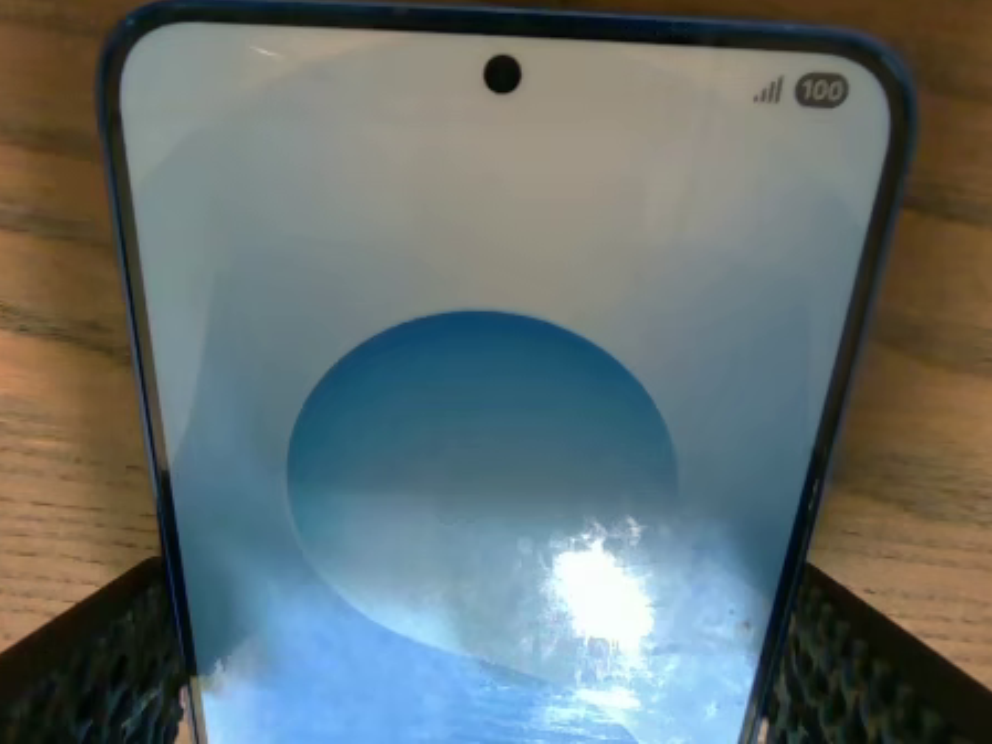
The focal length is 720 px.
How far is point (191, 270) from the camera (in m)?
0.07
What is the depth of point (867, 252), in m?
0.07
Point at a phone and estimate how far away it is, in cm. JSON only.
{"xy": [502, 226], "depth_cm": 7.2}
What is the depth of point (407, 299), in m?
0.07
